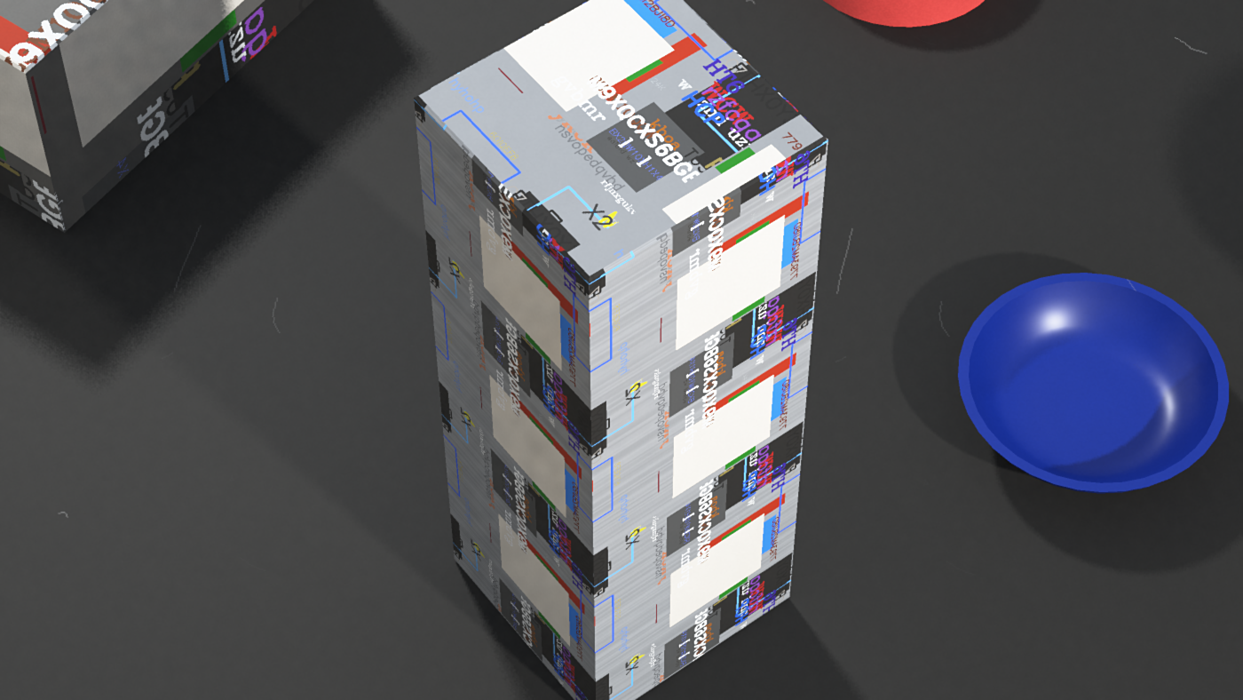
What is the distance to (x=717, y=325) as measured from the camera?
0.686 metres

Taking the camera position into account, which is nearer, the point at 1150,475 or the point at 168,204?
the point at 1150,475

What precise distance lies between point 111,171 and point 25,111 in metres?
0.051

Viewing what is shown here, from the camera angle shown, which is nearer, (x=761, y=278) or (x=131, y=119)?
(x=761, y=278)

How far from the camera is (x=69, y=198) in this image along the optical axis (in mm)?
887

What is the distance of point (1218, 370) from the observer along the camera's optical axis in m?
0.841

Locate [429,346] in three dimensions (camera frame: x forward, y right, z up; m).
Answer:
(0.869, -0.056, 0.001)

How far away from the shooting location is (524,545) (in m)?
0.767

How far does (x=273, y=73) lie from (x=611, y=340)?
0.305 metres

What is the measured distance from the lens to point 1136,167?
2.983 ft

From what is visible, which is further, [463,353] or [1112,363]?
[1112,363]

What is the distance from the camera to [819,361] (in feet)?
2.840

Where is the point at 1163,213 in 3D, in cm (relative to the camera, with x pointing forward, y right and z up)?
(89.8, 16.4, 4.1)

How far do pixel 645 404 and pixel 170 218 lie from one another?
0.257 metres

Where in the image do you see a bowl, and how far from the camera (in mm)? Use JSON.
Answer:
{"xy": [1093, 382], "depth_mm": 856}

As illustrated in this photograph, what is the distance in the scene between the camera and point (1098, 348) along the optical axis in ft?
2.832

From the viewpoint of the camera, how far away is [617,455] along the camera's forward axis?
2.290ft

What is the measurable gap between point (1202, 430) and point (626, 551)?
0.191 m
